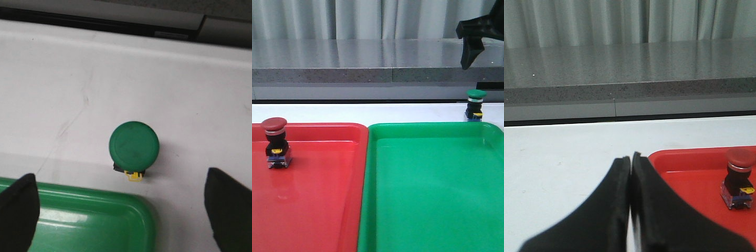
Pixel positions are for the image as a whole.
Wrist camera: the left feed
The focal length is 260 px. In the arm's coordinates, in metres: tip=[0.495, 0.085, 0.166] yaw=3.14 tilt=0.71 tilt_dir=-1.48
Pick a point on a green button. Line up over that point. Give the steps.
Green button: pixel (134, 148)
Spot straight below the gripper: (135, 201)
Error right in the image ~ 0.003 m
Error up in the image ~ 0.034 m
Image right, in the arm's axes = (cos(yaw), sin(yaw)) = (cos(3.14), sin(3.14)) = (-1.000, 0.002)
Image up, in the arm's axes = (-sin(yaw), cos(yaw)) = (-0.002, -1.000)
Move = error right * image right + error up * image up = 0.003 * (-1.000, 0.002) + 0.034 * (-0.002, -1.000) = (-0.003, -0.034) m
New position = tip + move = (0.495, 0.085) + (-0.003, -0.034) = (0.492, 0.051) m
Distance to move = sqrt((-0.003)**2 + (-0.034)**2) = 0.034 m
Lined up already (within 0.02 m)? 0.034 >= 0.02, so no
